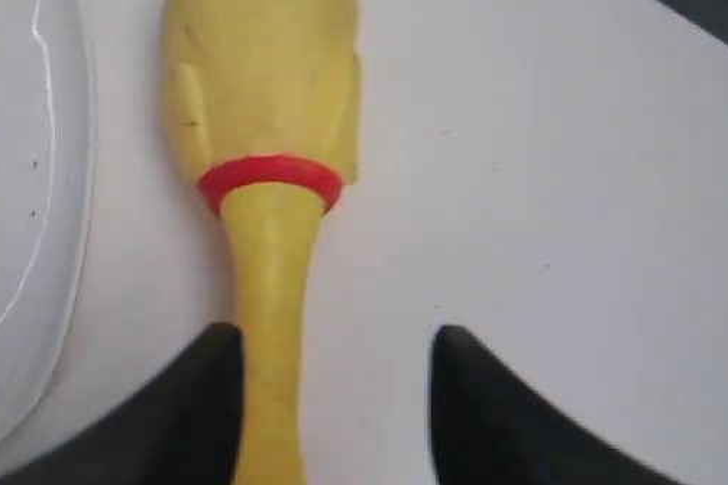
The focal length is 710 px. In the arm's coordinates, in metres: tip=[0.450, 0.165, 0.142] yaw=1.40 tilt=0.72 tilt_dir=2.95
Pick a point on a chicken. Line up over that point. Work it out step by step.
Chicken: pixel (267, 86)
Where the gripper would land: (313, 455)
Offset right in the picture ~ -0.021 m
Offset up in the picture ~ 0.123 m
Picture right, in the arm's axes = (cos(yaw), sin(yaw)) = (cos(1.40), sin(1.40)) = (0.170, 0.985)
Picture up, in the arm's axes = (-sin(yaw), cos(yaw)) = (-0.985, 0.170)
Move = offset right * picture right + offset up * picture up = -0.021 * (0.170, 0.985) + 0.123 * (-0.985, 0.170) = (-0.125, 0.000) m
Goal = tip + move = (0.450, 0.165) + (-0.125, 0.000) = (0.325, 0.165) m
Length of the move = sqrt((-0.125)**2 + 0.000**2) = 0.125 m
Already lined up (within 0.02 m)? 0.125 >= 0.02, so no
